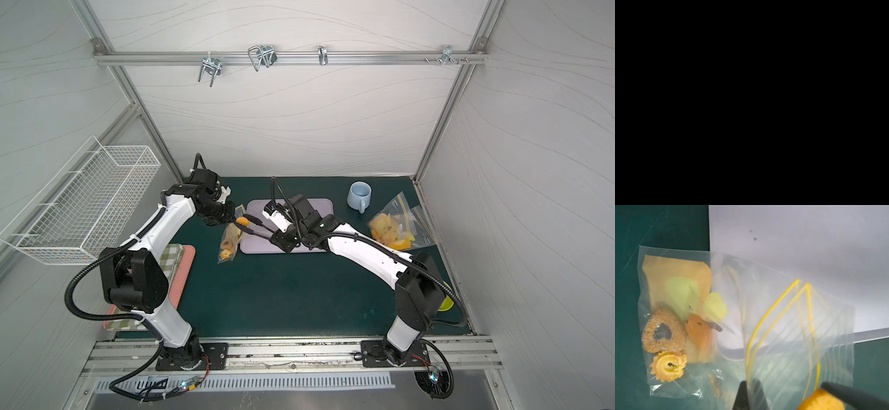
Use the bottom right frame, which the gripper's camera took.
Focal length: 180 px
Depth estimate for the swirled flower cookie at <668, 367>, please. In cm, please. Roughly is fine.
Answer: Approximately 20 centimetres.
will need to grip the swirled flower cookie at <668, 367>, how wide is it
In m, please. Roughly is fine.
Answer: Approximately 0.04 metres.
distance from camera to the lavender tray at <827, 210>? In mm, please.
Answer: Approximately 257 millimetres.
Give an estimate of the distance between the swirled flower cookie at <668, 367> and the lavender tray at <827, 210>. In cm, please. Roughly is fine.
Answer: Approximately 29 centimetres.
